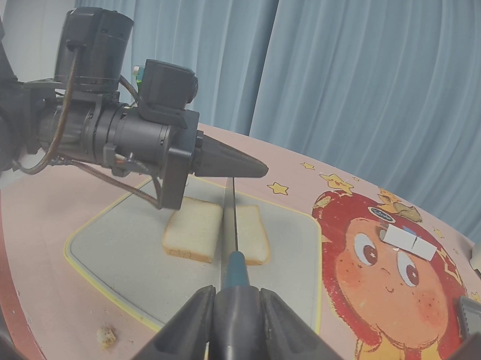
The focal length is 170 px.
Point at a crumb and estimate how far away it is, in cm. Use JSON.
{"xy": [105, 336], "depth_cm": 8.8}
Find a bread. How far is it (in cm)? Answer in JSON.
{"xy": [192, 229], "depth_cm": 17.3}
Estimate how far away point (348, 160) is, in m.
0.808
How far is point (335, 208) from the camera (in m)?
0.272
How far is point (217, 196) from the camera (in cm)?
24.1
